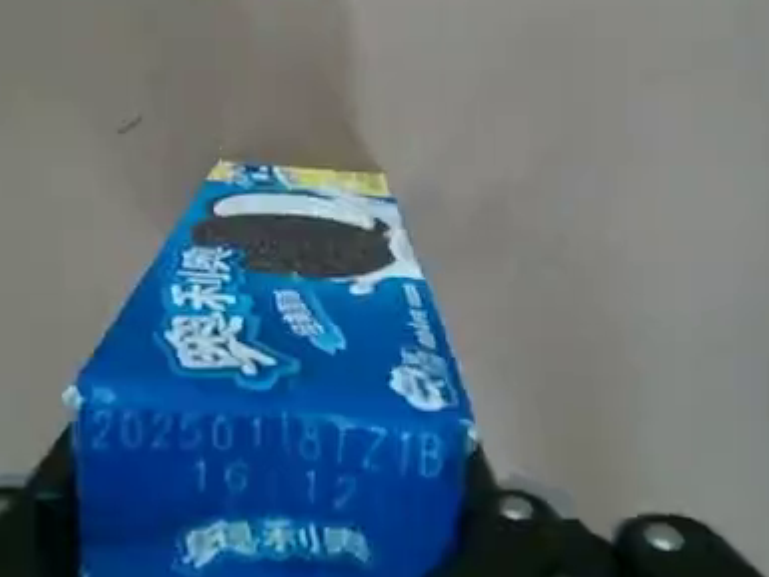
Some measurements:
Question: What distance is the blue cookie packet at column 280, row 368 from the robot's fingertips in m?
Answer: approximately 0.04 m

